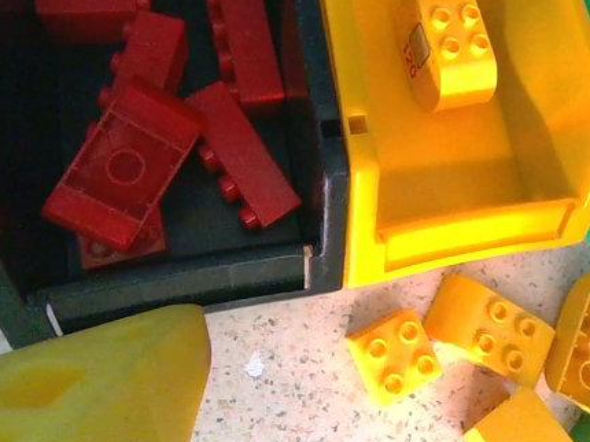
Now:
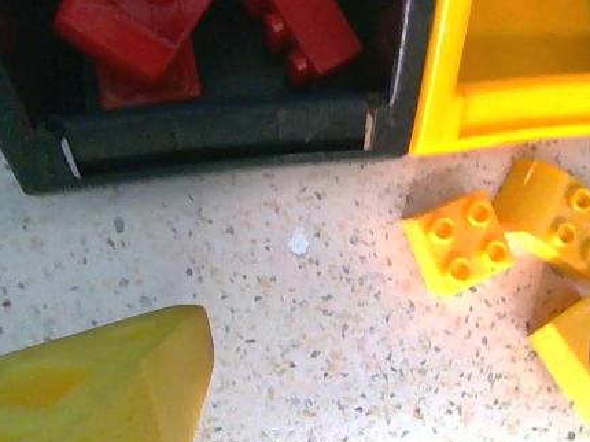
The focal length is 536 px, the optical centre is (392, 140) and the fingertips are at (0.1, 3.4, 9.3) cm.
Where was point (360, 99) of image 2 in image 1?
[297, 251]
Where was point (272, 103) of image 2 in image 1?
[223, 260]
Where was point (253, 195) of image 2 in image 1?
[214, 327]
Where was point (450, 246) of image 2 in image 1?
[384, 363]
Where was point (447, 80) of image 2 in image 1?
[367, 232]
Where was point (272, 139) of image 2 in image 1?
[225, 287]
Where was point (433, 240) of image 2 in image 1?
[369, 359]
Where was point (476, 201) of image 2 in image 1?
[406, 321]
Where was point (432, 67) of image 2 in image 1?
[353, 226]
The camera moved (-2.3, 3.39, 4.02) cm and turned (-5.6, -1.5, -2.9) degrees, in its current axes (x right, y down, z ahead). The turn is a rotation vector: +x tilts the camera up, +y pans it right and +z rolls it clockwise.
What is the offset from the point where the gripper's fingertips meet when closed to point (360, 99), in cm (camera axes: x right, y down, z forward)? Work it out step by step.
Match in image 1: (297, 251)
Lens distortion: small
Without the rotation = (297, 251) rotated by (5.6, 1.5, 2.9) degrees = (309, 192)
Parallax in y = 192 − 99 = 93 px
Pixels from centre = 192 − 140 = 52 px
Depth = (focal length × move down − pixels from centre × move ahead) ÷ parallax = (536 × 3.39 − 52 × 4.02) ÷ 93 = (1817.04 − 209.04) ÷ 93 = 1608 ÷ 93 = 17.3 cm
Right of the camera = (x − centre x) × depth ÷ focal length = (360 − 392) × 17.3 ÷ 536 = -1.0 cm
Down from the camera = (y − centre y) × depth ÷ focal length = (99 − 140) × 17.3 ÷ 536 = -1.3 cm
Offset = (right, down, depth) − fingertips = (-1.0, -1.3, 17.3) − (0.1, 3.4, 9.3) = (-1.1, -4.7, 8.0) cm
Is that point where the fingertips would close? no
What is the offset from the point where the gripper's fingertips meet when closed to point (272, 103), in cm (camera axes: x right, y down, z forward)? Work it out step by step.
Match in image 1: (223, 260)
Lens distortion: small
Without the rotation = (223, 260) rotated by (5.6, 1.5, 2.9) degrees = (236, 197)
Parallax in y = 197 − 103 = 94 px
Pixels from centre = 197 − 140 = 57 px
Depth = (focal length × move down − pixels from centre × move ahead) ÷ parallax = (536 × 3.39 − 57 × 4.02) ÷ 94 = (1817.04 − 229.14) ÷ 94 = 1587.9 ÷ 94 = 16.9 cm
Right of the camera = (x − centre x) × depth ÷ focal length = (272 − 392) × 16.9 ÷ 536 = -3.8 cm
Down from the camera = (y − centre y) × depth ÷ focal length = (103 − 140) × 16.9 ÷ 536 = -1.2 cm
Offset = (right, down, depth) − fingertips = (-3.8, -1.2, 16.9) − (0.1, 3.4, 9.3) = (-3.9, -4.6, 7.6) cm
Is that point where the fingertips would close? no
